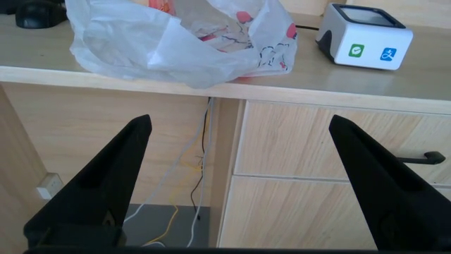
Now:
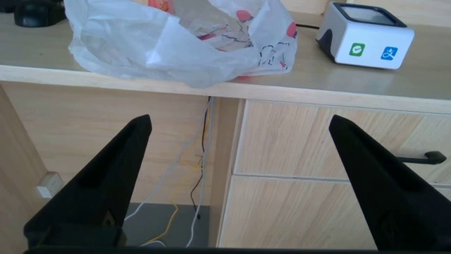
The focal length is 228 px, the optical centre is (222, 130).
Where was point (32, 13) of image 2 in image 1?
[33, 15]
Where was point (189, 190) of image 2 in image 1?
[189, 191]
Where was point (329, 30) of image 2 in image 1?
[328, 31]
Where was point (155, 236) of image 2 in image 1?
[155, 237]
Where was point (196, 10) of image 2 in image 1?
[196, 12]
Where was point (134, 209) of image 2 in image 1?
[134, 211]
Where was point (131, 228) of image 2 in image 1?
[131, 229]
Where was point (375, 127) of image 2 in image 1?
[375, 127]
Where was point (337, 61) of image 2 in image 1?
[336, 61]
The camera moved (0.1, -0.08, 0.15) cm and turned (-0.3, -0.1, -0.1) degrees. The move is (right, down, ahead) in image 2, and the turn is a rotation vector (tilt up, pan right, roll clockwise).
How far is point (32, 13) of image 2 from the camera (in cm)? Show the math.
Match in image 1: (33, 15)
Lens distortion: small
Corrected for the turn = (33, 15) rotated by (0.3, 0.1, 0.1) degrees = (33, 13)
Shift in x = 33 - 32 = 1 px, too small to triangulate
Estimated depth ~ 35.7 cm
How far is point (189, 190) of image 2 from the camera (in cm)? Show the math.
Match in image 1: (189, 191)
Lens distortion: small
Corrected for the turn = (189, 191) rotated by (0.3, 0.1, 0.1) degrees = (189, 190)
Shift in x = 189 - 189 = 0 px, too small to triangulate
Estimated depth ~ 106.4 cm
